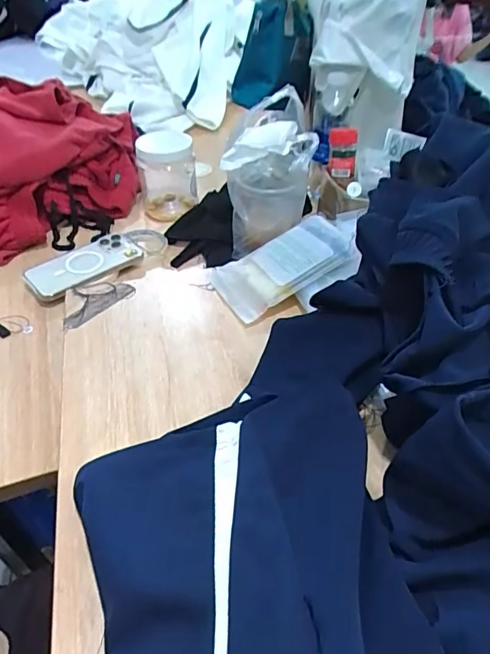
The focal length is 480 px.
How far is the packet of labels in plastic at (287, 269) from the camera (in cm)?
61.5
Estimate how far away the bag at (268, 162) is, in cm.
65.3
